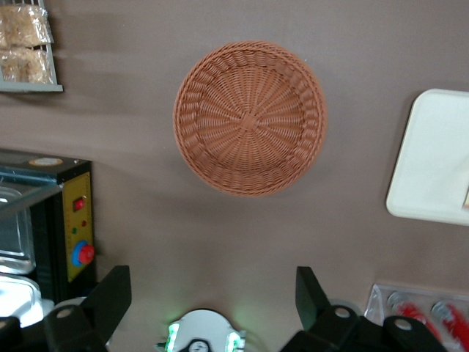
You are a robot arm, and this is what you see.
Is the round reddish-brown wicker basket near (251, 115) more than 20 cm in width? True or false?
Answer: True
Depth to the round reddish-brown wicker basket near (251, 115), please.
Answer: 578 mm
